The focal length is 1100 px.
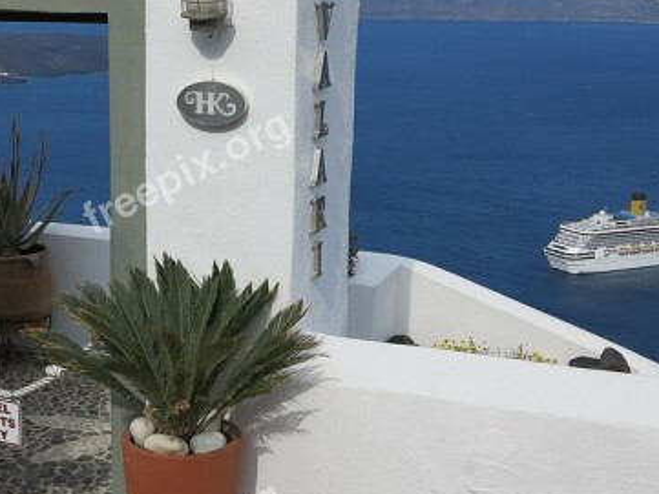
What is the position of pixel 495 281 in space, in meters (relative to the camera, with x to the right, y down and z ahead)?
(8.53, 1.79, 57.90)

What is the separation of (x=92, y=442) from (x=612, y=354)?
121 inches

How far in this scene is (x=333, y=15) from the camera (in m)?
4.82

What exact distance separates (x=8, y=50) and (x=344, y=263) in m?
48.5

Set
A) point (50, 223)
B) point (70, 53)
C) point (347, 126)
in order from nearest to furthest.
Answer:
point (347, 126), point (50, 223), point (70, 53)

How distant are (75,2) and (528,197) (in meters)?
71.3

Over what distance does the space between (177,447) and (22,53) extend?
47826mm

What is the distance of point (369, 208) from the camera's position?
6889 centimetres

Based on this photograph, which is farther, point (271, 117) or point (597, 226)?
point (597, 226)

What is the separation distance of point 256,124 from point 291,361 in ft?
3.19

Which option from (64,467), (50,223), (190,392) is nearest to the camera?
(190,392)

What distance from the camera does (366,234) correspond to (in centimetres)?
6265

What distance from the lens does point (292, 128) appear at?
4.43 meters

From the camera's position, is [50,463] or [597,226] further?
[597,226]

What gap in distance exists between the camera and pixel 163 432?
4.34m

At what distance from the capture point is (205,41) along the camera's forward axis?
4441 millimetres

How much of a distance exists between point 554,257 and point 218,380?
51.2m

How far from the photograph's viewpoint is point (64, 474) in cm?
607

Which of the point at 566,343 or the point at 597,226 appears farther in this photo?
the point at 597,226

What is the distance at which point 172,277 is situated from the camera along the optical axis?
4415mm

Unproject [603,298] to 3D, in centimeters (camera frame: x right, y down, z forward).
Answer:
(1319, 247, 5474)

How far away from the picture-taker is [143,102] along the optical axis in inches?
182

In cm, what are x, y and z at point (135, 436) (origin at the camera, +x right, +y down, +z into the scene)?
(-78, 76, 437)
